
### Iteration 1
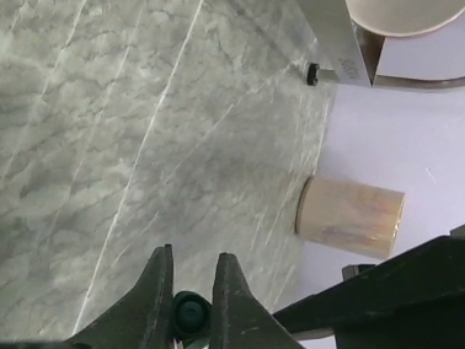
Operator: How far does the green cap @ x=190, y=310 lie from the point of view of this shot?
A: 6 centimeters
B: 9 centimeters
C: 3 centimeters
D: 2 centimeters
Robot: B: 9 centimeters
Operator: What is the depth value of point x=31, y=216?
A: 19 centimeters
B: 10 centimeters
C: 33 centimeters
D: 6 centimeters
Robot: A: 19 centimeters
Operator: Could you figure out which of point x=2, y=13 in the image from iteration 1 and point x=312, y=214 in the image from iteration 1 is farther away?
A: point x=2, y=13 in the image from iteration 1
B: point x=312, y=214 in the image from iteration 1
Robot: B: point x=312, y=214 in the image from iteration 1
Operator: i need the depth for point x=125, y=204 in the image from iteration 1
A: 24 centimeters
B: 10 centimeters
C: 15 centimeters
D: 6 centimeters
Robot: A: 24 centimeters

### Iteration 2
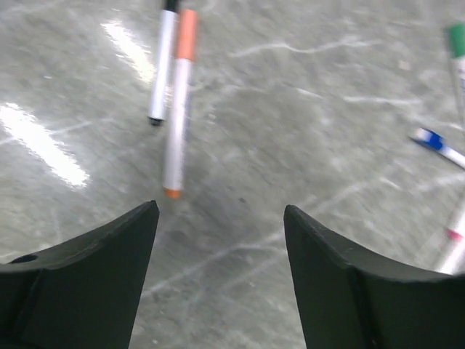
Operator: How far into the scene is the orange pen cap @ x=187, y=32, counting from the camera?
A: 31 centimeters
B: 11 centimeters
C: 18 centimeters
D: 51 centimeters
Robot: C: 18 centimeters
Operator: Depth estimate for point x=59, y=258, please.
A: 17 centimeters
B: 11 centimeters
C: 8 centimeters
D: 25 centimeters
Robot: C: 8 centimeters

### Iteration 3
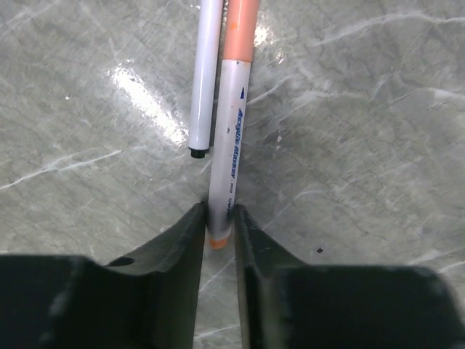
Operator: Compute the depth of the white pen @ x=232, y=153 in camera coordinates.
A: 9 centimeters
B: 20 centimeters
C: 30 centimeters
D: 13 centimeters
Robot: D: 13 centimeters
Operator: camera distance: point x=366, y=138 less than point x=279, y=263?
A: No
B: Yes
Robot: A: No

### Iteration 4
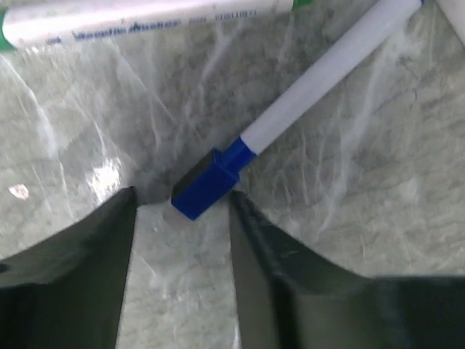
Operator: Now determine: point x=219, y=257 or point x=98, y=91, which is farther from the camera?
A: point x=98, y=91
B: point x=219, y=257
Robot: B: point x=219, y=257
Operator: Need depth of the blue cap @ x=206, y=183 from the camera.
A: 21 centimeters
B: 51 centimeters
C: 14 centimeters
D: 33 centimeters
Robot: C: 14 centimeters
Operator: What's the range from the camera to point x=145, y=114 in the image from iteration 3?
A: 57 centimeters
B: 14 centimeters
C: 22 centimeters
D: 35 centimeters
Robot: B: 14 centimeters
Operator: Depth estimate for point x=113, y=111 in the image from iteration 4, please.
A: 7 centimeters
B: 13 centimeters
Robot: B: 13 centimeters
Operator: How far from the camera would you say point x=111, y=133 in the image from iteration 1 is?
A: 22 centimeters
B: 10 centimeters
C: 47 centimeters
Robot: A: 22 centimeters
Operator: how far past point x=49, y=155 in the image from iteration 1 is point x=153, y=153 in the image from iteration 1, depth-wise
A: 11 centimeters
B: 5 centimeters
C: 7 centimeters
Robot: C: 7 centimeters
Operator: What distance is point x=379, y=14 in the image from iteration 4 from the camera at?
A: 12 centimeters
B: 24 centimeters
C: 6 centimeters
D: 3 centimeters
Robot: A: 12 centimeters
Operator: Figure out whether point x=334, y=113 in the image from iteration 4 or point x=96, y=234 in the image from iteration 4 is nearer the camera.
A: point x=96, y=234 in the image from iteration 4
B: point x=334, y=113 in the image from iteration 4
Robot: A: point x=96, y=234 in the image from iteration 4
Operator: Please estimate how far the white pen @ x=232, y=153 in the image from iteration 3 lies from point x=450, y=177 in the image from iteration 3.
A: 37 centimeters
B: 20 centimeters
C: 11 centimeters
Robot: C: 11 centimeters
